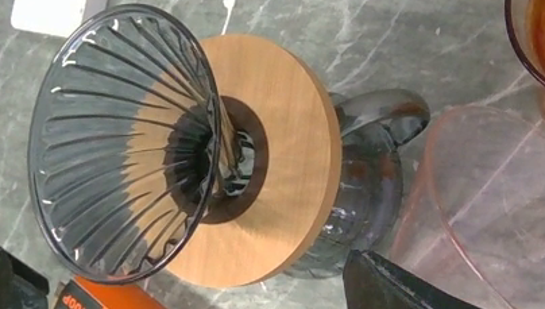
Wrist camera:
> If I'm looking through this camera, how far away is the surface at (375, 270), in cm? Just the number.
12.7
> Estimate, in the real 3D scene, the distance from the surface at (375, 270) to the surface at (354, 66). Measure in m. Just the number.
0.252
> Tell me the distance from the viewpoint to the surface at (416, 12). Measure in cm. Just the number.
34.9
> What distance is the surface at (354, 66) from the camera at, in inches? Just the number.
14.4
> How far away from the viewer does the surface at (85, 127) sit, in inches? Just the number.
10.3
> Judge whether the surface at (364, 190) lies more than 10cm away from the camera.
Yes.
